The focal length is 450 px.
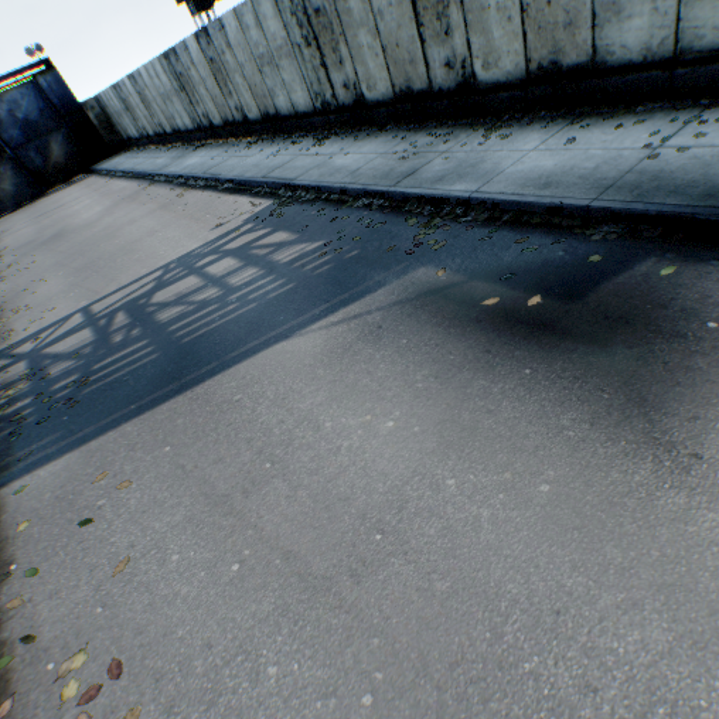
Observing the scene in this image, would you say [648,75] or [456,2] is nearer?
[648,75]

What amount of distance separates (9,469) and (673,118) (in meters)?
9.90

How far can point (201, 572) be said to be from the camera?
348 cm

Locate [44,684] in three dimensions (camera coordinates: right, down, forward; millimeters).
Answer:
(-2288, 2372, 3207)

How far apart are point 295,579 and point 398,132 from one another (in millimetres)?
10527

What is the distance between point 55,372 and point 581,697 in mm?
8403

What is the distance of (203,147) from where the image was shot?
21.0 metres

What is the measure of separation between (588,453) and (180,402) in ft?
14.8

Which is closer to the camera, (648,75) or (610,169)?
(610,169)

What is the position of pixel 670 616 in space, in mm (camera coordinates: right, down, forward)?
(1616, 1336, 2190)

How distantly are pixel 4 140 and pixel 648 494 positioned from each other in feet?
135

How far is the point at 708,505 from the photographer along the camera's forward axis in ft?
8.32

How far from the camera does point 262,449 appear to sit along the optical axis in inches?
171

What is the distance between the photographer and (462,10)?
8.53 m

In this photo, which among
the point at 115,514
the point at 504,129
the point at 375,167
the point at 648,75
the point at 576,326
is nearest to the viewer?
the point at 576,326

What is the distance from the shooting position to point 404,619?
2657 mm

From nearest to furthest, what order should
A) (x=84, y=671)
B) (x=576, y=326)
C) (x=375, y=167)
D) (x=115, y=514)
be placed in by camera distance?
(x=84, y=671), (x=576, y=326), (x=115, y=514), (x=375, y=167)

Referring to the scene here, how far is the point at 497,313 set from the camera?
15.4 feet

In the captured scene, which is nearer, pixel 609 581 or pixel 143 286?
pixel 609 581

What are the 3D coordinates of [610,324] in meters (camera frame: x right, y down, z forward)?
(2.24, -0.30, 3.98)

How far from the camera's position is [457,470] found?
336 centimetres

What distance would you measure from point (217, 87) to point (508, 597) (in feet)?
65.9

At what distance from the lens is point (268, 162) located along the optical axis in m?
13.7
